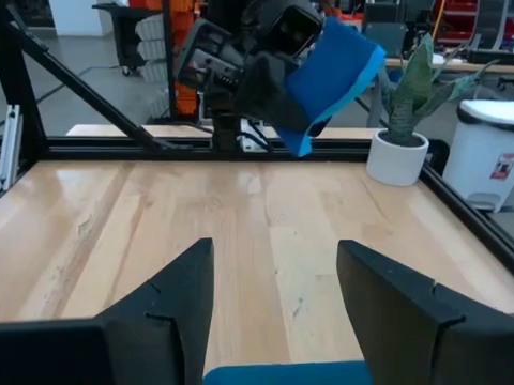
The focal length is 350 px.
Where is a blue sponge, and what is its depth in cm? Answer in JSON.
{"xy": [337, 71], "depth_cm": 26.7}
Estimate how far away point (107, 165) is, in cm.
65.7
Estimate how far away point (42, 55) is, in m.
0.560
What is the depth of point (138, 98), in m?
3.377
